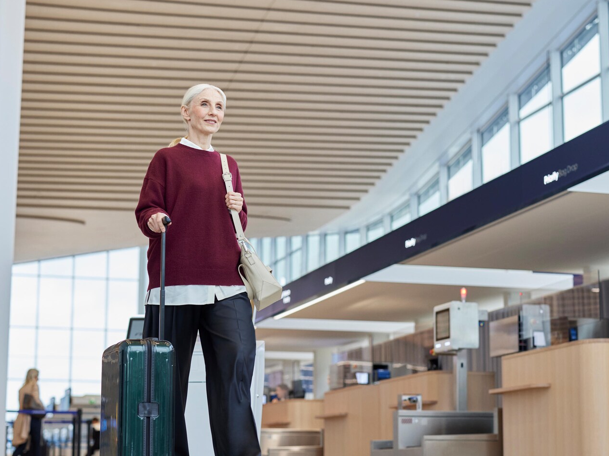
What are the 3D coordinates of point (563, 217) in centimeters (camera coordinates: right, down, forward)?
(233, -10, 877)

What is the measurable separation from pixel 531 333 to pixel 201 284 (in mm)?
6046

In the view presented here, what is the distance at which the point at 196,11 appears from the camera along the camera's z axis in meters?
10.3

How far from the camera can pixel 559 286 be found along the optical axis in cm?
1138

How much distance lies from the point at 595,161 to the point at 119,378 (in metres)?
4.78

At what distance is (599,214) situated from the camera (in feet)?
28.5

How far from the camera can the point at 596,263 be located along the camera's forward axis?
1158cm

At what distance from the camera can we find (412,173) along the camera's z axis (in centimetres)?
1620

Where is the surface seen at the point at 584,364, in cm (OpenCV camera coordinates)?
(208, 102, 723)

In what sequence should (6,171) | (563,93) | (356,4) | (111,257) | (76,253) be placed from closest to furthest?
(6,171) < (356,4) < (563,93) < (76,253) < (111,257)

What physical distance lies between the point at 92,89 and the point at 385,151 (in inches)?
175

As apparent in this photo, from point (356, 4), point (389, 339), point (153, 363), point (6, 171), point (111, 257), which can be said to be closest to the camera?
point (153, 363)

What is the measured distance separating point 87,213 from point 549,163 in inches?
429

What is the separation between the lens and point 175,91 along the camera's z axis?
1197 cm

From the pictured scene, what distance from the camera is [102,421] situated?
11.4 ft

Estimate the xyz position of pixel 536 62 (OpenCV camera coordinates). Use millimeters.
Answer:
(3121, -2221, 13097)

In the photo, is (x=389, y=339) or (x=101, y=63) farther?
(x=389, y=339)

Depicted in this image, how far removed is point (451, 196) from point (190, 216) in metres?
12.5

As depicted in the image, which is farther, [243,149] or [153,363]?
[243,149]

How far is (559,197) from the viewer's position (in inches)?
315

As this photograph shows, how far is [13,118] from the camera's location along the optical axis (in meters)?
7.34

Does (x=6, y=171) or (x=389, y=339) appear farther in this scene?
(x=389, y=339)

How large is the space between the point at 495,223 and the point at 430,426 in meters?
2.09
